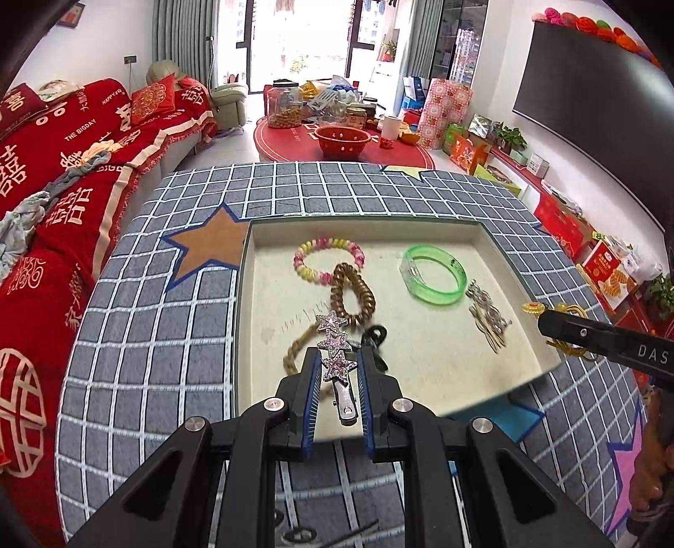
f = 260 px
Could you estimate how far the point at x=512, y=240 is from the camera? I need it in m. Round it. 0.35m
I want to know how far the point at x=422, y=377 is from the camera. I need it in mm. 196mm
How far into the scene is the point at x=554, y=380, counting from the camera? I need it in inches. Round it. 8in
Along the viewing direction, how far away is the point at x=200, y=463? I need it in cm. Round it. 5cm
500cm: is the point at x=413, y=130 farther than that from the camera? no
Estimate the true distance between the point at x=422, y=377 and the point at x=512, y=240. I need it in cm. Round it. 30cm
